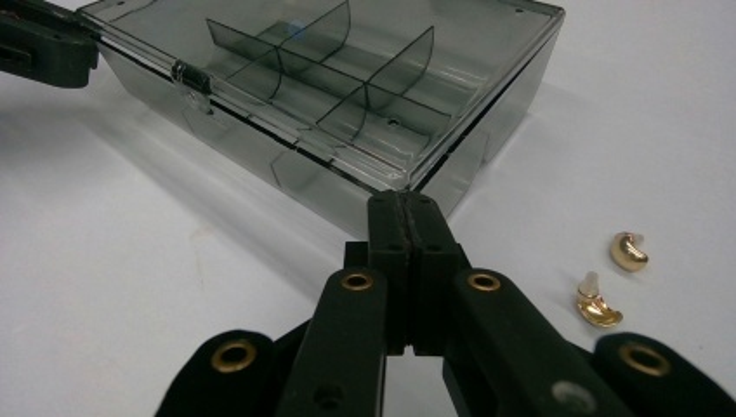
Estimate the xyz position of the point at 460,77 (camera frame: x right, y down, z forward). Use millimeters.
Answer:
(52, -73, 209)

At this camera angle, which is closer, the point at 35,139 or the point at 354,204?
the point at 354,204

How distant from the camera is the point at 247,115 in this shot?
0.435 ft

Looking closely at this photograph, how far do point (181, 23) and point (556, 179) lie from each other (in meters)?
0.212

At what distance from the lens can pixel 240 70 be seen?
0.717 feet

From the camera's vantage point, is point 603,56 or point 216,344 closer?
point 216,344

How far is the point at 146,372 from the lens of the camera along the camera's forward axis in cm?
12.7

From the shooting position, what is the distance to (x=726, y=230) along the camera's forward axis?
0.146 metres

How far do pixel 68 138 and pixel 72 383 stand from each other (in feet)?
0.459

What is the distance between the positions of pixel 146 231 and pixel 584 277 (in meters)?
0.177

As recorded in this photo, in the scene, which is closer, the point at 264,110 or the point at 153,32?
the point at 264,110

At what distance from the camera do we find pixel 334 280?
2.72 inches

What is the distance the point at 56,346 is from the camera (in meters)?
0.135

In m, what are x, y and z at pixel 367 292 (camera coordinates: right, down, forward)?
(0.000, 0.015, 0.066)

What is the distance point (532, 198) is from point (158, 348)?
6.12 inches

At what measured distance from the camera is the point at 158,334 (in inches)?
5.31

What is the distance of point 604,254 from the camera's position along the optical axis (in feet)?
0.468
